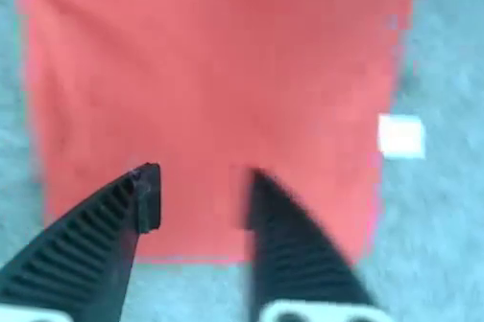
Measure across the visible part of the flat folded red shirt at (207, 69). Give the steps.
Physical span: about 17.0 cm
Endpoints: (24, 69), (398, 69)
Apparent span = 398 - 24 = 374 px
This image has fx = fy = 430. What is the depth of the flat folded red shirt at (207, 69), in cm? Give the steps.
Distance = focal length * physical span / apparent span = 430 * 17.0 / 374 = 19.5 cm
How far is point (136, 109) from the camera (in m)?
0.19
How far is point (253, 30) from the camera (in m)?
0.19
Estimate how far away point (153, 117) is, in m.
0.20
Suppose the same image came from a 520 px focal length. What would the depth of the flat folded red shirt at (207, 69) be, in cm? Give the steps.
Distance = focal length * physical span / apparent span = 520 * 17.0 / 374 = 23.6 cm
